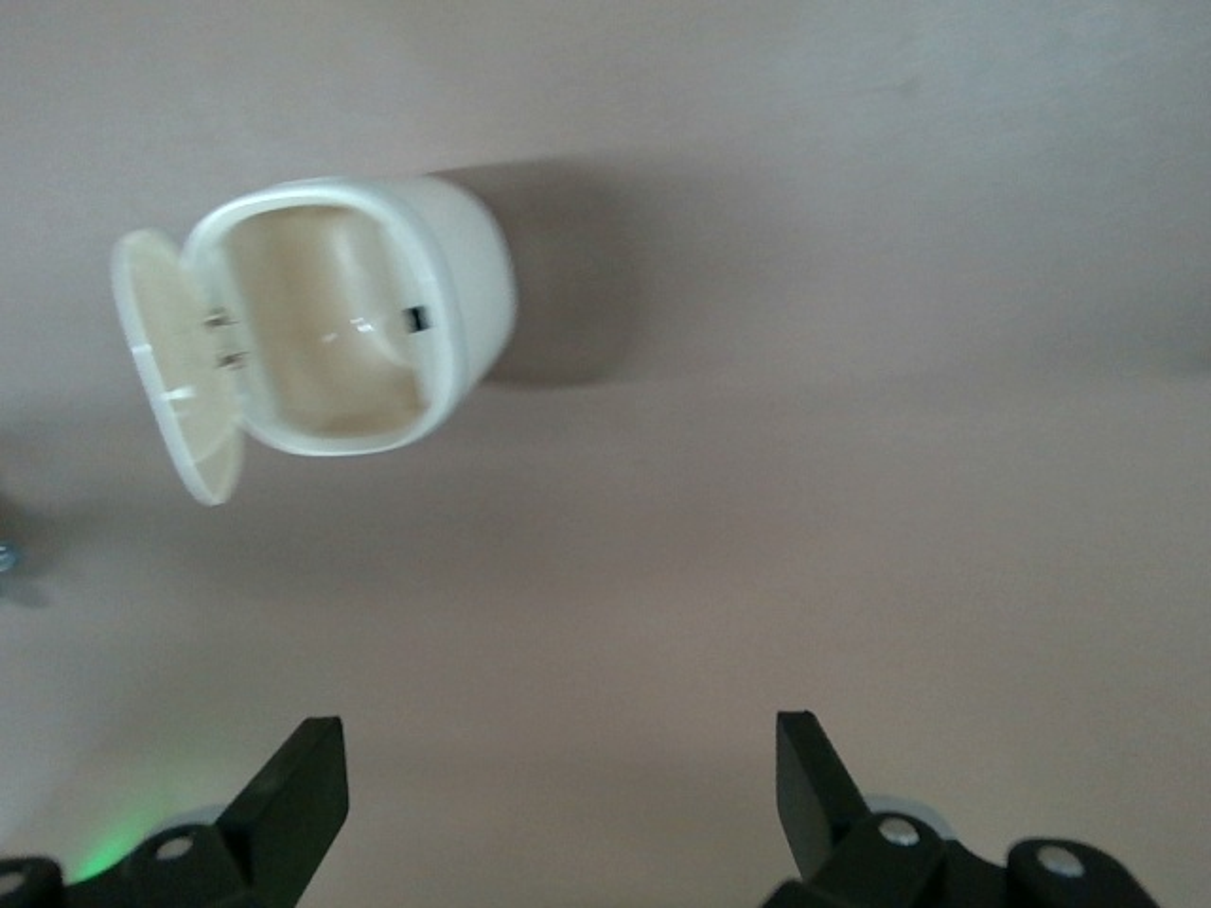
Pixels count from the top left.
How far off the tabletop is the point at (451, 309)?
It's 125 mm up.
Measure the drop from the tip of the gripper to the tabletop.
The drop is 333 mm.
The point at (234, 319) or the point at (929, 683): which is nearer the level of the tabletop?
The point at (929, 683) is lower.
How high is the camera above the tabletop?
It's 448 mm up.
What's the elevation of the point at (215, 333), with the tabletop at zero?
It's 143 mm up.
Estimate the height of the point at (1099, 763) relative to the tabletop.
Its height is 0 mm.
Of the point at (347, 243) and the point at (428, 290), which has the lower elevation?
The point at (347, 243) is lower.
